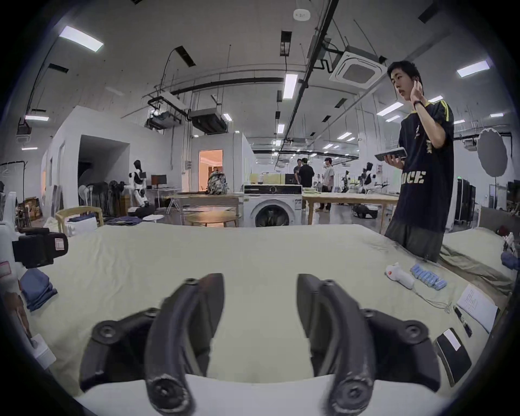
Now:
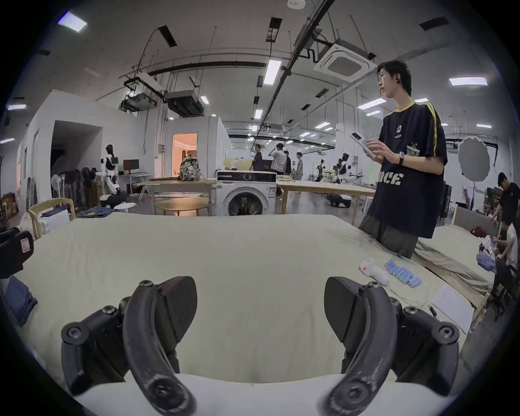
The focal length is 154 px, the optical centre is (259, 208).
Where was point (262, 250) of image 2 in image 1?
[289, 257]
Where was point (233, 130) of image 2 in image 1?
[257, 146]
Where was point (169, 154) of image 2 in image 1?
[196, 170]
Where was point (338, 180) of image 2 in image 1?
[363, 191]
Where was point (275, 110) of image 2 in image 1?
[296, 124]
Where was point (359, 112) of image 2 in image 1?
[379, 119]
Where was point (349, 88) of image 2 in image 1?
[366, 95]
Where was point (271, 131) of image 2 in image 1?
[295, 145]
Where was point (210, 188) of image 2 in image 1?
[237, 203]
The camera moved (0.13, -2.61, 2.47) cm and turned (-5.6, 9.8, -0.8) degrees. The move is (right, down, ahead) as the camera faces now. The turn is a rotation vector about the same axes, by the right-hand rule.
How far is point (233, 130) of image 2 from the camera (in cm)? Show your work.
Match in image 1: (257, 146)
Lens distortion: too large to triangulate
Estimated depth ≈ 767.1 cm
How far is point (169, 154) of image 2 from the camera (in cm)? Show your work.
Match in image 1: (196, 170)
Lens distortion: too large to triangulate
Estimated depth ≈ 547.0 cm
